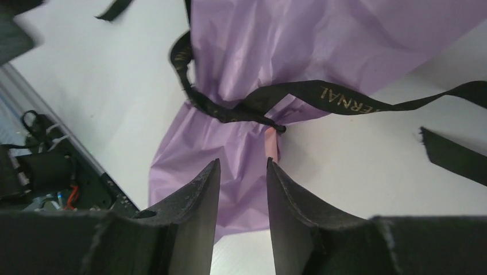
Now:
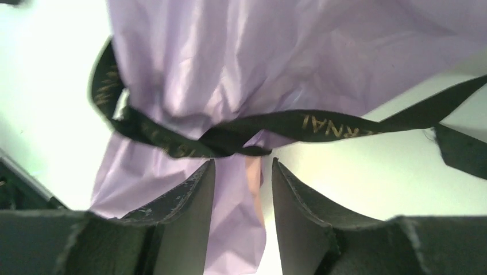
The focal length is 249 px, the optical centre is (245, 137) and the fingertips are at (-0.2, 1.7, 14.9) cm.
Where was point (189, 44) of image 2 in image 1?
[242, 49]
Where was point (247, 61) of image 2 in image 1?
[278, 62]
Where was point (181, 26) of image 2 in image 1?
[238, 37]
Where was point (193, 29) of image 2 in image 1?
[246, 39]
